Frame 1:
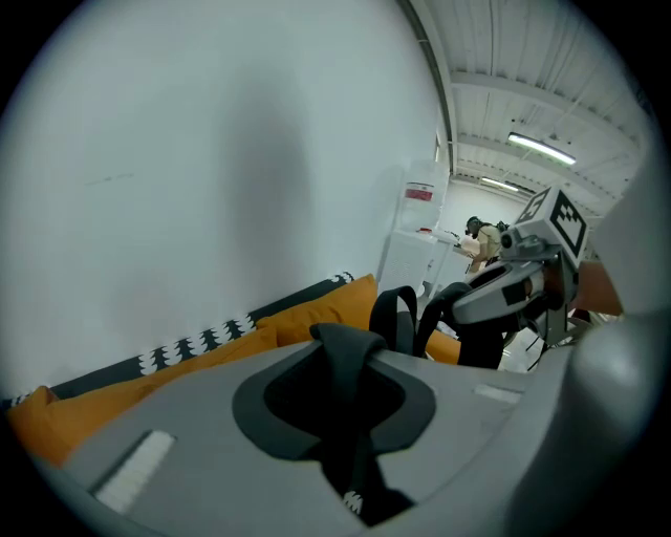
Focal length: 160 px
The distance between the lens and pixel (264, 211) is 369 millimeters.
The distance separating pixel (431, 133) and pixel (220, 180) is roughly 2118 millimeters.
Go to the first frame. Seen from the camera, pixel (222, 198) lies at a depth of 280 millimeters.
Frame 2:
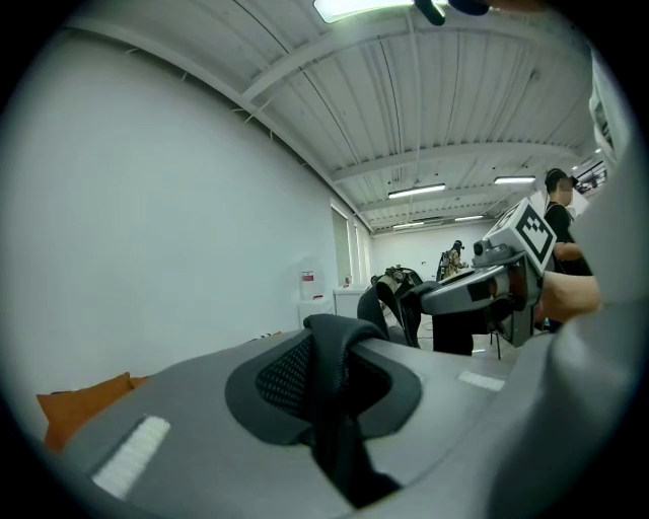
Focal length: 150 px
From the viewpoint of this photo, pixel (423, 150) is 1893 millimeters away.
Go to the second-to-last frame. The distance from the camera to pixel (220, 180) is 262 millimeters.
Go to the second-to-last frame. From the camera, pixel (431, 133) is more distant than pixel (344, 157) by 773 millimeters.
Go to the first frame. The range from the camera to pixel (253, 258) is 388 millimeters.
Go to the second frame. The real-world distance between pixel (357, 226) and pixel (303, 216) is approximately 2833 millimeters.
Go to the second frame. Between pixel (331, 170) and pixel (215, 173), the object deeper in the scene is pixel (331, 170).
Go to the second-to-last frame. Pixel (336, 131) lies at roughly 432 millimeters from the camera.
